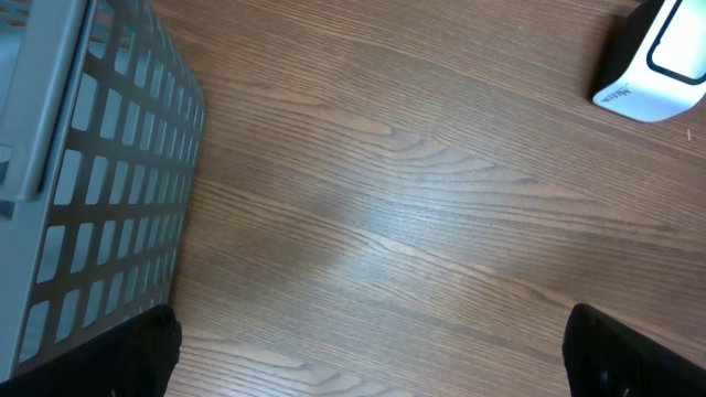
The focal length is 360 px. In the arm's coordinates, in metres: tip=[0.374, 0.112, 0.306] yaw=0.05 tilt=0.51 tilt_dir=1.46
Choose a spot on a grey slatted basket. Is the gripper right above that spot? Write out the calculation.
Grey slatted basket: pixel (94, 213)
Where the gripper would land: (328, 242)
Offset right in the image ~ -0.126 m
Offset up in the image ~ 0.028 m
Image right, in the arm's axes = (cos(yaw), sin(yaw)) = (cos(0.05), sin(0.05)) = (0.999, 0.050)
Image up, in the arm's axes = (-sin(yaw), cos(yaw)) = (-0.050, 0.999)
Move = offset right * image right + offset up * image up = -0.126 * (0.999, 0.050) + 0.028 * (-0.050, 0.999) = (-0.127, 0.022) m
New position = tip + move = (0.374, 0.112) + (-0.127, 0.022) = (0.247, 0.134) m
Length of the move = sqrt((-0.127)**2 + 0.022**2) = 0.129 m
Lined up (within 0.02 m)? 0.129 >= 0.02, so no
